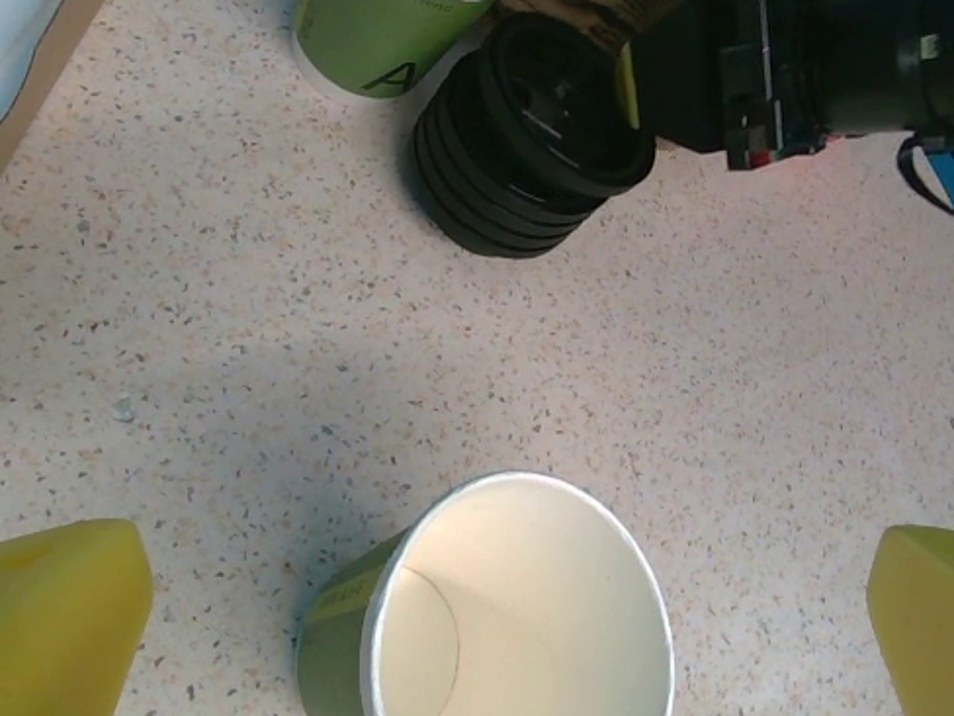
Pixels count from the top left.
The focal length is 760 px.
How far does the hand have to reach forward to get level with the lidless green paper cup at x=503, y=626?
Roughly 11.3 centimetres.
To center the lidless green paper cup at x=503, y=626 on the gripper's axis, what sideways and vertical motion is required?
Left by 0.1 centimetres, down by 15.4 centimetres.
